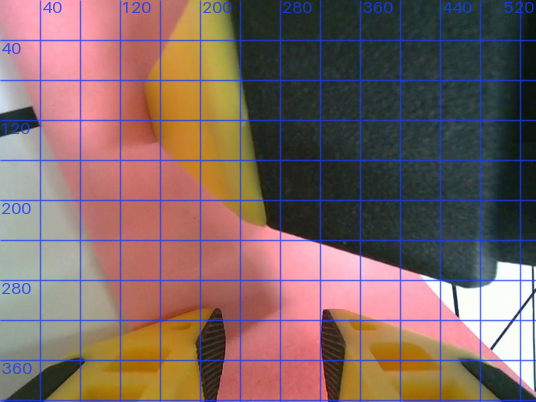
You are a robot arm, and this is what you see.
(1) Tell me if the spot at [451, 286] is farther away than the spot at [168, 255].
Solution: Yes
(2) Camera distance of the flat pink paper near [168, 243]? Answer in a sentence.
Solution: Looking through the camera, the flat pink paper near [168, 243] is about 3.3 inches away.
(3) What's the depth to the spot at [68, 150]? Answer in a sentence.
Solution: The spot at [68, 150] sits 2.7 inches from the camera.
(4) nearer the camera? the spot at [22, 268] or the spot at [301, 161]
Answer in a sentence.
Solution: Weighing the spot at [22, 268] against the spot at [301, 161] for camera distance, the nearer is the spot at [301, 161].
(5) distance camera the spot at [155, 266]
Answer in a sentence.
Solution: The depth at the spot at [155, 266] is 3.2 inches.
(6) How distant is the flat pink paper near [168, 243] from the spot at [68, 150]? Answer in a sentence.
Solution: The flat pink paper near [168, 243] lies at a distance from the spot at [68, 150] of about 1.2 inches.
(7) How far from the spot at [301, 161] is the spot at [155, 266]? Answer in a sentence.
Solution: From the spot at [155, 266] to the spot at [301, 161] it is 2.1 inches.
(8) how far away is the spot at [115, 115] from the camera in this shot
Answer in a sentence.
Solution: Measured from the camera, the spot at [115, 115] is 2.9 inches away.
